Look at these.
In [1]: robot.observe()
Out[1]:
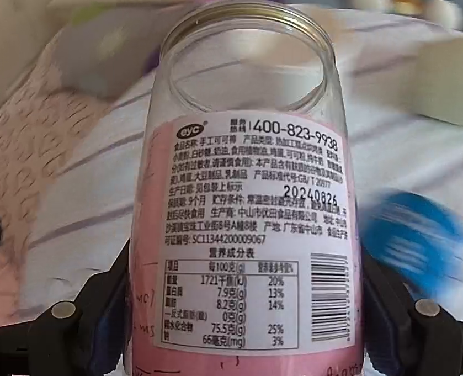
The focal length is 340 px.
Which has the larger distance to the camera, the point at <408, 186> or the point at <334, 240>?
the point at <408, 186>
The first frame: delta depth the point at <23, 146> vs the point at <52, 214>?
72.3 cm
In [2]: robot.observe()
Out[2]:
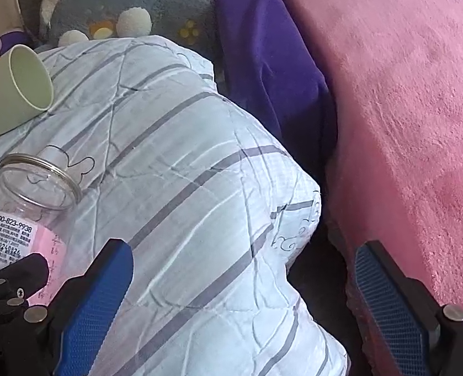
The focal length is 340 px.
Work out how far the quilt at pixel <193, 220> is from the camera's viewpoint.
21.9 cm
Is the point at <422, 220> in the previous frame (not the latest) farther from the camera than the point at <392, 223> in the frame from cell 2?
no
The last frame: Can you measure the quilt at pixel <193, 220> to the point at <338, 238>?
46.4 cm
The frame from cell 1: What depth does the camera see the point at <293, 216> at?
7.2 cm
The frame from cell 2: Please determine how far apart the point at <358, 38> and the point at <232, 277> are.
50.6 cm
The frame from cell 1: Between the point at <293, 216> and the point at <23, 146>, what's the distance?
117.0 cm
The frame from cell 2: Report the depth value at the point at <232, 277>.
20.1 cm
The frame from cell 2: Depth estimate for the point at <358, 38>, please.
52.9 cm
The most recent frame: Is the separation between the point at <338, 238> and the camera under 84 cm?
yes
